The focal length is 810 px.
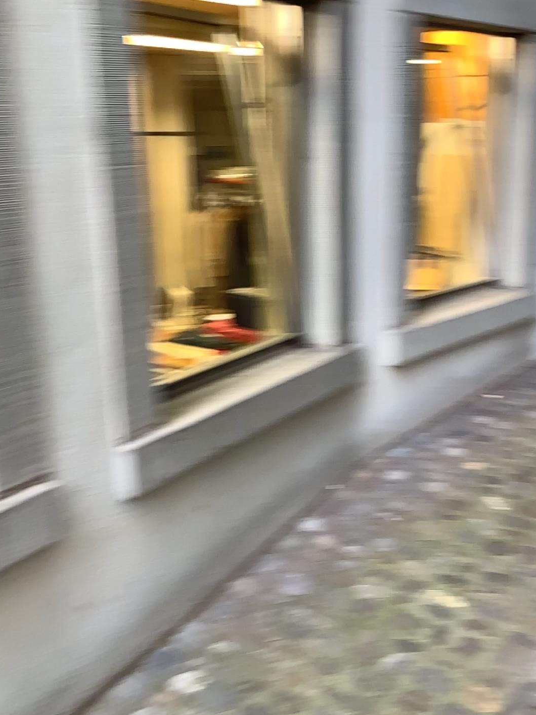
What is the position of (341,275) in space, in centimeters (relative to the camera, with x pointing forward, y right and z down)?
(303, 27, -31)

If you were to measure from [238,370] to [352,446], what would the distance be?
753mm

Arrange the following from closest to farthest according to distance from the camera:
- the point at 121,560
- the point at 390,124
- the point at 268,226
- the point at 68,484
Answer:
the point at 68,484
the point at 121,560
the point at 268,226
the point at 390,124

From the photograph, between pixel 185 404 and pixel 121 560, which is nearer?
pixel 121 560

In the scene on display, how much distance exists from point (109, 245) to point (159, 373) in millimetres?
621

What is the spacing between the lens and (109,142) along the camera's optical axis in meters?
1.93

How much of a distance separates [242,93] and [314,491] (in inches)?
56.3

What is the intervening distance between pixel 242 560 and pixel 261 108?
4.86 feet

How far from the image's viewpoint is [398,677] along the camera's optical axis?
80.1 inches

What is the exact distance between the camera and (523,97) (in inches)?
151

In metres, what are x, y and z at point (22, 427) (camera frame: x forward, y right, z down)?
(1.83, -0.55, 0.16)

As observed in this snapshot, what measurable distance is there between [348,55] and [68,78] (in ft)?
4.37

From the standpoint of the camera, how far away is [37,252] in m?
1.80

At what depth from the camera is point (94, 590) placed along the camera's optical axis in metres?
2.09

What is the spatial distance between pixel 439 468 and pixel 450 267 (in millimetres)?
1314

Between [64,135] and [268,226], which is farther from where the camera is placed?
[268,226]

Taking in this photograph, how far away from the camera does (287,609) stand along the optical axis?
2.33m

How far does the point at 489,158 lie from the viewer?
12.4 feet

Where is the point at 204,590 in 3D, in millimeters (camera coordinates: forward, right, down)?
(2435, -189, 693)

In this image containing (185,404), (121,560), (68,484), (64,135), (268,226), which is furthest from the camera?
(268,226)

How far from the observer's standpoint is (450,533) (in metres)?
2.62

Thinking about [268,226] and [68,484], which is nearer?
[68,484]

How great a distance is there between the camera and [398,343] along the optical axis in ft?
11.0
